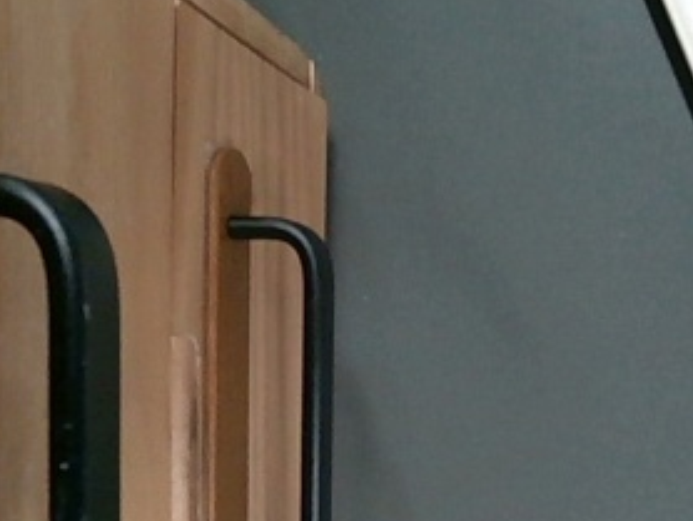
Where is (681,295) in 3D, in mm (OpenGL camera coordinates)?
(140, -15, -395)

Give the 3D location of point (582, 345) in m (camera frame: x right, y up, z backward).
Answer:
(0.101, -0.036, -0.405)

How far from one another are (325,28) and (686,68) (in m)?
0.16

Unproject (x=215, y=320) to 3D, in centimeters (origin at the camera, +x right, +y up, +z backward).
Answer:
(-4.0, -1.9, -29.6)

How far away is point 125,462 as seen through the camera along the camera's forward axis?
0.24 m

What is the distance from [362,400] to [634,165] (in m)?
0.15

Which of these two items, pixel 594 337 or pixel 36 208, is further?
pixel 594 337

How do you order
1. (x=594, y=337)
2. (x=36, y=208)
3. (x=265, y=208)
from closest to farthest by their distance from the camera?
1. (x=36, y=208)
2. (x=265, y=208)
3. (x=594, y=337)

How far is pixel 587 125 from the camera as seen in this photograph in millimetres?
406

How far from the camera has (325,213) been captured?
43.2 centimetres

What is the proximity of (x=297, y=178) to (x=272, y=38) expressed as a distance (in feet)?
0.18

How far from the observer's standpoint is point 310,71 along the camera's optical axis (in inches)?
16.79

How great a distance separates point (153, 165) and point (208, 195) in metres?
0.04

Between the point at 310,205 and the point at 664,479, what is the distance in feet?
0.62

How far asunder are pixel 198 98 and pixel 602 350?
20.8cm

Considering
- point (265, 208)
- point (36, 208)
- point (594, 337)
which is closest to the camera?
point (36, 208)

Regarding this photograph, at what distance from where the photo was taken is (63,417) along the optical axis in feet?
0.53

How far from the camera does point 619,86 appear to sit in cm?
40.3

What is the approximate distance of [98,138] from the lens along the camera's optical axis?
0.753 ft

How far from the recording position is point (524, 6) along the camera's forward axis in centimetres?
41.4

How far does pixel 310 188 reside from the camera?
0.40 m
